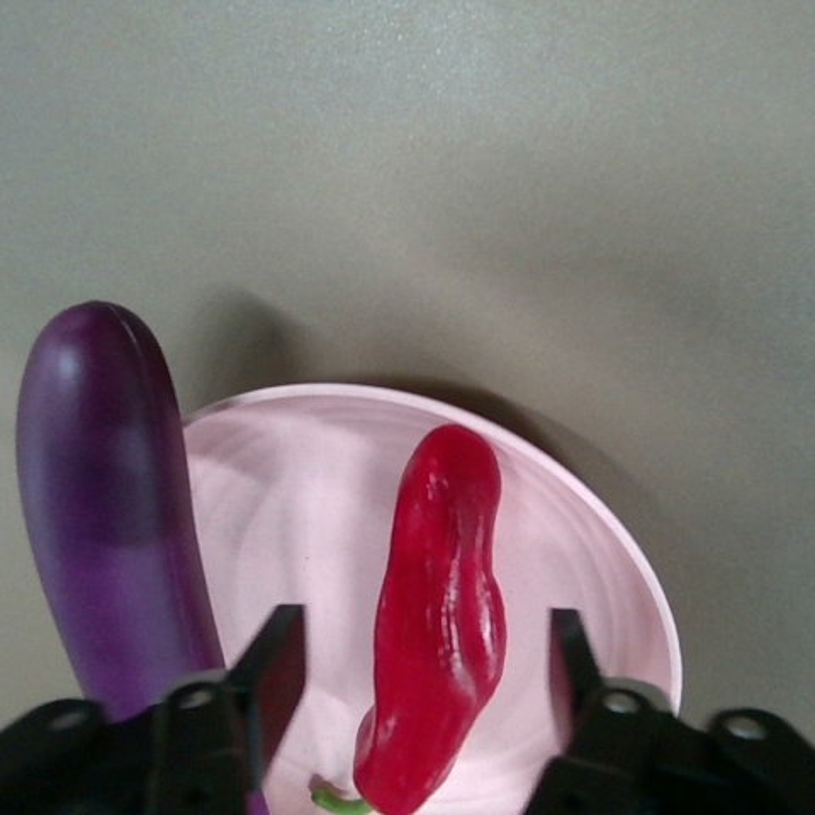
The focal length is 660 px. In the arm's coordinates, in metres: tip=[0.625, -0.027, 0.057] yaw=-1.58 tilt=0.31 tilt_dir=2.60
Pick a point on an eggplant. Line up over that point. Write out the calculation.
Eggplant: pixel (101, 450)
Spot straight below the gripper: (444, 603)
Error right in the image: about -0.073 m
Error up in the image: about 0.057 m
Image right, in the arm's axes = (cos(yaw), sin(yaw)) = (cos(-1.58), sin(-1.58)) = (-0.009, -1.000)
Image up, in the arm's axes = (-sin(yaw), cos(yaw)) = (1.000, -0.009)
Move = error right * image right + error up * image up = -0.073 * (-0.009, -1.000) + 0.057 * (1.000, -0.009) = (0.058, 0.072) m
Goal = tip + move = (0.625, -0.027) + (0.058, 0.072) = (0.683, 0.045) m
Distance to move = sqrt(0.058^2 + 0.072^2) = 0.092 m
Lined up to begin with (within 0.02 m)? 0.092 >= 0.02, so no
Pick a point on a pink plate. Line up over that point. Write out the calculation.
Pink plate: pixel (297, 466)
Spot straight below the gripper: (444, 603)
Error right in the image: about -0.053 m
Error up in the image: about 0.027 m
Image right, in the arm's axes = (cos(yaw), sin(yaw)) = (cos(-1.58), sin(-1.58)) = (-0.009, -1.000)
Image up, in the arm's axes = (-sin(yaw), cos(yaw)) = (1.000, -0.009)
Move = error right * image right + error up * image up = -0.053 * (-0.009, -1.000) + 0.027 * (1.000, -0.009) = (0.027, 0.053) m
Goal = tip + move = (0.625, -0.027) + (0.027, 0.053) = (0.652, 0.026) m
Distance to move = sqrt(0.027^2 + 0.053^2) = 0.059 m
Lined up to begin with (within 0.02 m)? 0.059 >= 0.02, so no
